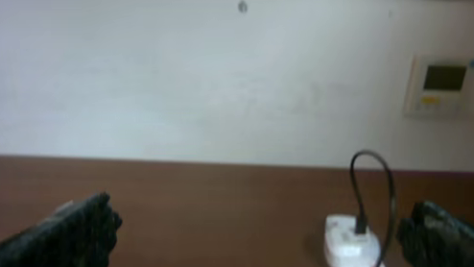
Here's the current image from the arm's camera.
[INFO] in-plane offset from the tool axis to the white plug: right: 11.4 cm, down: 27.3 cm
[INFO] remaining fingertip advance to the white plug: 21.3 cm
